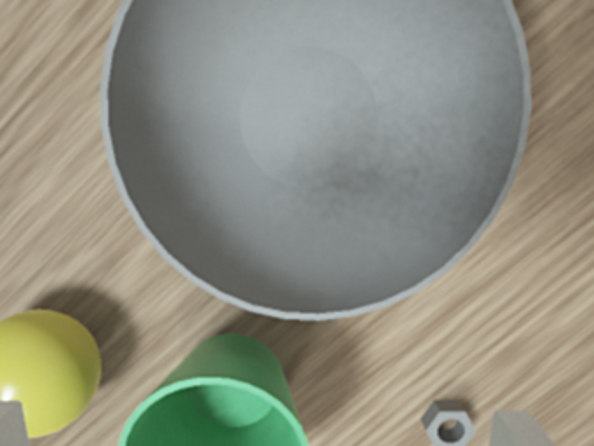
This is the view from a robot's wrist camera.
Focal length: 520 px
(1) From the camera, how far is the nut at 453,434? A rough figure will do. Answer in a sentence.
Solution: The picture puts the nut at 453,434 at a depth of 0.31 metres.
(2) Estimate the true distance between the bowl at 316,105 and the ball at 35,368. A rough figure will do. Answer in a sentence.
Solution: The Euclidean distance from the bowl at 316,105 to the ball at 35,368 measures 0.19 metres.
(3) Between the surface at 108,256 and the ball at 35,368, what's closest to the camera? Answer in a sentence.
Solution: In this photo, of the surface at 108,256 and the ball at 35,368, the one closer to the camera is the ball at 35,368.
